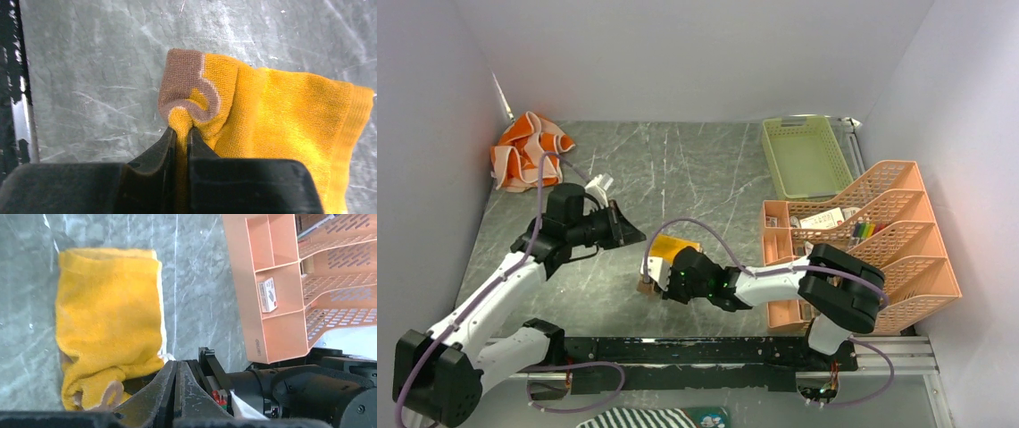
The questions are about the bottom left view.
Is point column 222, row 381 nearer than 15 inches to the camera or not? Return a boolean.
True
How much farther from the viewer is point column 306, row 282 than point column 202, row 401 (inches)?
20.8
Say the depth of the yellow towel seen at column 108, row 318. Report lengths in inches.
10.8
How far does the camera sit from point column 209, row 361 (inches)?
10.7
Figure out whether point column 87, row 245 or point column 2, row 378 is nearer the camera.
point column 2, row 378
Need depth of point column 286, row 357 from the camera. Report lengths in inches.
18.8
